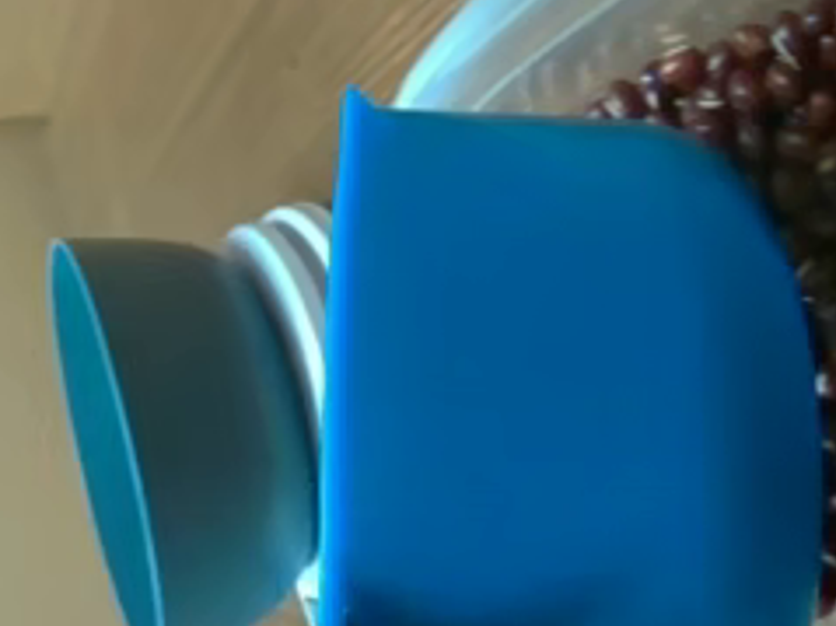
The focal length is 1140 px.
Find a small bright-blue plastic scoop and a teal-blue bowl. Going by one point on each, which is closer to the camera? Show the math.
Small bright-blue plastic scoop: pixel (575, 466), depth: about 10.4 cm
Teal-blue bowl: pixel (187, 407), depth: about 36.2 cm
Depths: 10.4 < 36.2
Closer: small bright-blue plastic scoop
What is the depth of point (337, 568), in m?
0.101
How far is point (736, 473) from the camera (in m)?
0.106
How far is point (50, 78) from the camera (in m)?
1.091
